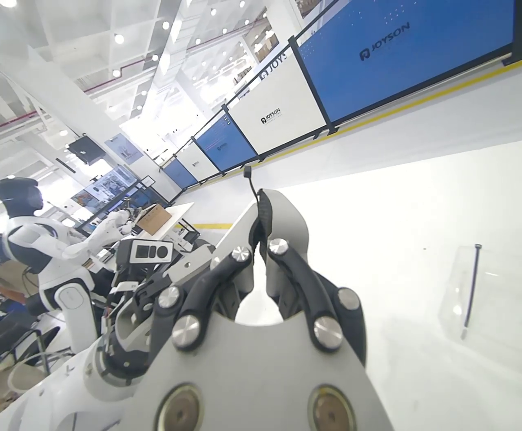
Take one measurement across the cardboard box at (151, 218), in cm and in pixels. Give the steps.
Physical span ≈ 23.0 cm
Endpoints: (142, 228), (163, 208)
Span in pixels = √((163 − 142)² + (228 − 208)²) = 29 px
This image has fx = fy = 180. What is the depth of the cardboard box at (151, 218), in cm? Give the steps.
Depth = focal length × physical span / span in pixels = 180 × 23.0 / 29 = 142.8 cm
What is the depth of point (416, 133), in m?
1.441
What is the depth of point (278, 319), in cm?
31.6
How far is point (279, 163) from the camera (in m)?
2.652
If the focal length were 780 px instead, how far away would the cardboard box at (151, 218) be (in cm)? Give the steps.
Depth = focal length × physical span / span in pixels = 780 × 23.0 / 29 = 618.6 cm
